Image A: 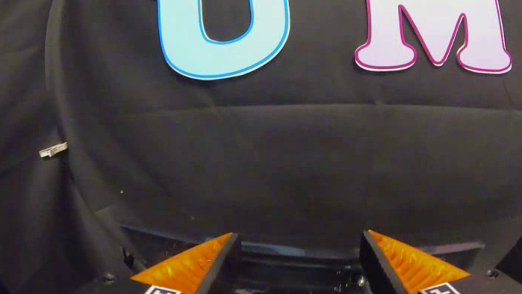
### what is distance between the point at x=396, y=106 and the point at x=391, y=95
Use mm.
Taking depth into account, the point at x=396, y=106 and the point at x=391, y=95 are 26 mm apart.

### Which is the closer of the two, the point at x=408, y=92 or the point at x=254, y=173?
Between the point at x=408, y=92 and the point at x=254, y=173, the one closer to the camera is the point at x=408, y=92.

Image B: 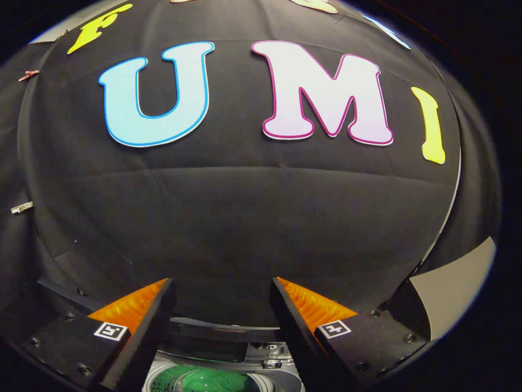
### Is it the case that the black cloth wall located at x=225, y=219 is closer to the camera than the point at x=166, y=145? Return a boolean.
False

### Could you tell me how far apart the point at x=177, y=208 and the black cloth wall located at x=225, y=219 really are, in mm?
A straight line from the point at x=177, y=208 to the black cloth wall located at x=225, y=219 would be 123 mm long.

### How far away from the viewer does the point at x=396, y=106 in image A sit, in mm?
The camera is separated from the point at x=396, y=106 in image A by 395 mm.

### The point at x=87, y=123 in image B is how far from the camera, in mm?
The scene depth at the point at x=87, y=123 in image B is 332 mm.

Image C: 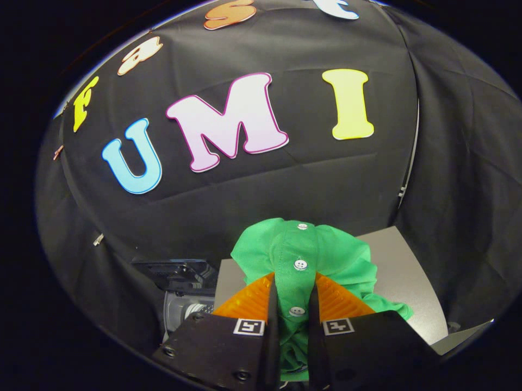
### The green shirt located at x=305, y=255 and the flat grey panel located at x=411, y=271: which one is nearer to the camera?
Between the green shirt located at x=305, y=255 and the flat grey panel located at x=411, y=271, the one that comes first in depth is the green shirt.

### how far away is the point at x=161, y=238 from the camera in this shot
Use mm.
Measured from the camera, the point at x=161, y=238 is 810 mm away.

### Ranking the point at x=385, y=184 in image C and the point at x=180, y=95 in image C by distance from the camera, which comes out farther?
Comparing how far the point at x=385, y=184 in image C and the point at x=180, y=95 in image C are from the camera, the farther is the point at x=385, y=184 in image C.

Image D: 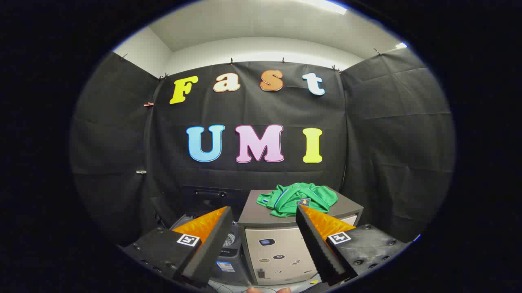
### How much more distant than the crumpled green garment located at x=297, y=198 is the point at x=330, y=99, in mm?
The depth of the point at x=330, y=99 minus the depth of the crumpled green garment located at x=297, y=198 comes out to 587 mm.

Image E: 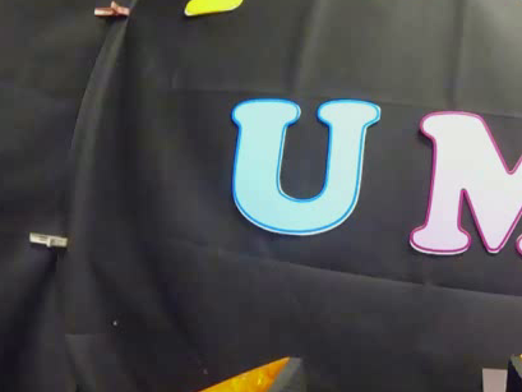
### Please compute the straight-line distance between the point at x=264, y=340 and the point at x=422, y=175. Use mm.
In the real scene, the point at x=264, y=340 and the point at x=422, y=175 are separated by 508 mm, point to point.

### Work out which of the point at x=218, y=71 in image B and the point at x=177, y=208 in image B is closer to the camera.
Between the point at x=218, y=71 in image B and the point at x=177, y=208 in image B, the one that comes first in depth is the point at x=218, y=71 in image B.

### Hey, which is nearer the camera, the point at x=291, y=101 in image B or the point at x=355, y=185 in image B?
Of the two, the point at x=291, y=101 in image B and the point at x=355, y=185 in image B, the one nearest the camera is the point at x=291, y=101 in image B.

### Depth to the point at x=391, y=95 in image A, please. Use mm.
Relative to the camera, the point at x=391, y=95 in image A sits at a depth of 390 mm.

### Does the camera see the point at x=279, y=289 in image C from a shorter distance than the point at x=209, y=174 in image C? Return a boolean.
True

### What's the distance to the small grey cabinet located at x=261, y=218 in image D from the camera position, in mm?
The distance between the camera and the small grey cabinet located at x=261, y=218 in image D comes out to 341 mm.

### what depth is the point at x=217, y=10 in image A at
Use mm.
The point at x=217, y=10 in image A has a depth from the camera of 400 mm.

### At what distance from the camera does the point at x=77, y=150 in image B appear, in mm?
From where the picture was taken, the point at x=77, y=150 in image B is about 351 mm away.

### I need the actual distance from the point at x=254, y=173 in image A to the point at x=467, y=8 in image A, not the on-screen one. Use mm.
The segment joining the point at x=254, y=173 in image A and the point at x=467, y=8 in image A has a length of 604 mm.

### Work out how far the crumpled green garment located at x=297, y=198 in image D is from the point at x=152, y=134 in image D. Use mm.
Measured point to point, the crumpled green garment located at x=297, y=198 in image D and the point at x=152, y=134 in image D are 1309 mm apart.

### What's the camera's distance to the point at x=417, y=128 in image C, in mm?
Relative to the camera, the point at x=417, y=128 in image C sits at a depth of 455 mm.

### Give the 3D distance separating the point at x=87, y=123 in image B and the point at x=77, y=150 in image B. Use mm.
The distance from the point at x=87, y=123 in image B to the point at x=77, y=150 in image B is 97 mm.

